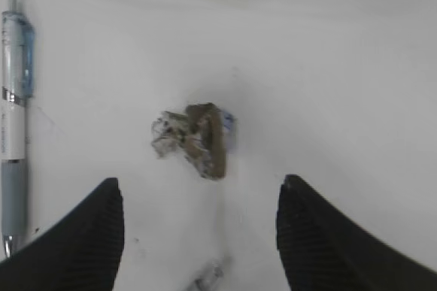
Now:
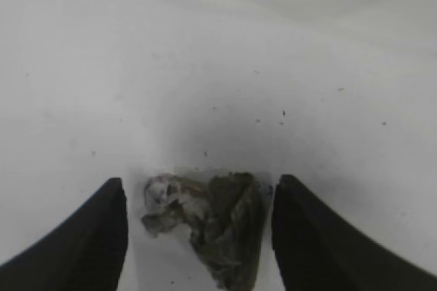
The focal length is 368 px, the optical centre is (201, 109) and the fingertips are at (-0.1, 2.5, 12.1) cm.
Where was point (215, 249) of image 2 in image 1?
[191, 142]
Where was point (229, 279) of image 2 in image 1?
[206, 167]
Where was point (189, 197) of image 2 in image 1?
[175, 120]
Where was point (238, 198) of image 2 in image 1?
[202, 114]
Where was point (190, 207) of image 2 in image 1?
[176, 124]
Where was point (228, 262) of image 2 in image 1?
[200, 149]
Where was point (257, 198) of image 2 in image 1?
[216, 116]
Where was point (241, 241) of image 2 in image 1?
[206, 138]
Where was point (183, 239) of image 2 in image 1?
[179, 157]
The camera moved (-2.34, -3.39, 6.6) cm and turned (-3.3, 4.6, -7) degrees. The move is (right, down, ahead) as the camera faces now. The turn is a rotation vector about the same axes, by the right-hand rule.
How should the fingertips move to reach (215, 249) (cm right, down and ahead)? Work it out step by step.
Match in image 1: (191, 142)
Lens distortion: small
With the camera's turn undone = (191, 142) rotated by (3.3, -4.6, 7) degrees = (159, 118)
Parallax in y = 118 - 249 = -131 px
Pixels from centre = 118 - 109 = 9 px
Depth = (focal length * move down - pixels from centre * move ahead) / parallax = (368 * (-3.39) - 9 * 6.6) / (-131) = (-1247.52 - 59.4) / (-131) = -1306.92 / (-131) = 10.0 cm
Right of the camera = (x - centre x) * depth / focal length = (215 - 201) * 10.0 / 368 = 0.4 cm
Down from the camera = (y - centre y) * depth / focal length = (249 - 109) * 10.0 / 368 = 3.8 cm
From the fingertips = (right, down, depth) - fingertips = (0.4, 3.8, 10.0) - (-0.1, 2.5, 12.1) = (0.5, 1.3, -2.1) cm
Is that point where the fingertips would close? yes
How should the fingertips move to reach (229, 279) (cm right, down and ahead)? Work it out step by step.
Match in image 1: (206, 167)
Lens distortion: small
With the camera's turn undone = (206, 167) rotated by (3.3, -4.6, 7) degrees = (171, 144)
Parallax in y = 144 - 279 = -135 px
Pixels from centre = 144 - 109 = 35 px
Depth = (focal length * move down - pixels from centre * move ahead) / parallax = (368 * (-3.39) - 35 * 6.6) / (-135) = (-1247.52 - 231) / (-135) = -1478.52 / (-135) = 11.0 cm
Right of the camera = (x - centre x) * depth / focal length = (229 - 201) * 11.0 / 368 = 0.8 cm
Down from the camera = (y - centre y) * depth / focal length = (279 - 109) * 11.0 / 368 = 5.1 cm
From the fingertips = (right, down, depth) - fingertips = (0.8, 5.1, 11.0) - (-0.1, 2.5, 12.1) = (0.9, 2.6, -1.1) cm
Is that point where the fingertips would close? no
